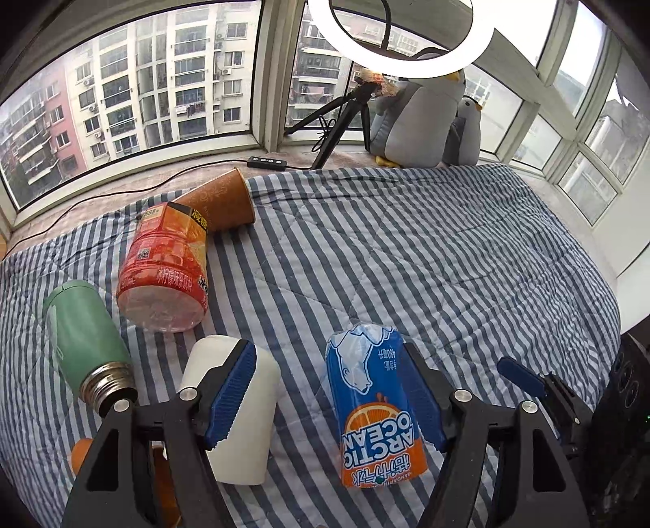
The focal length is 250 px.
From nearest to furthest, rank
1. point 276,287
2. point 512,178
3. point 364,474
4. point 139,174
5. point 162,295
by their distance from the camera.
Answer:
point 364,474, point 162,295, point 276,287, point 139,174, point 512,178

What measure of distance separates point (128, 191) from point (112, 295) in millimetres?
211

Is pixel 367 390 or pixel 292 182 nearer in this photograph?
pixel 367 390

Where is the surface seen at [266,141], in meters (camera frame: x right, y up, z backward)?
(-0.114, 0.258, -0.417)

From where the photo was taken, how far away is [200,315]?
0.623 feet

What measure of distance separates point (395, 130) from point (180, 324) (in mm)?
485

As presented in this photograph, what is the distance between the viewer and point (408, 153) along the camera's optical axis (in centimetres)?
44.5

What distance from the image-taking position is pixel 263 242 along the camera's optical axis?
28.3cm

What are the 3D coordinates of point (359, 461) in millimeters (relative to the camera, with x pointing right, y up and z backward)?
(22, -121, -131)

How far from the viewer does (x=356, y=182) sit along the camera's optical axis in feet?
1.23

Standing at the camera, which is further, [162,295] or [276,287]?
[276,287]

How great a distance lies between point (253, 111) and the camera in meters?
0.38

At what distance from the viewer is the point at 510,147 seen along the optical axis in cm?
66.8

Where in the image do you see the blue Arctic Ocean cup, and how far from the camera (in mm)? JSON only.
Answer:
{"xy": [365, 406], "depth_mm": 151}

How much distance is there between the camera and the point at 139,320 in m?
0.17

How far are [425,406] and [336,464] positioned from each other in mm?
141

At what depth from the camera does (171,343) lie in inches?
7.73

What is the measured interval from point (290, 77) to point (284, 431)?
0.50 metres
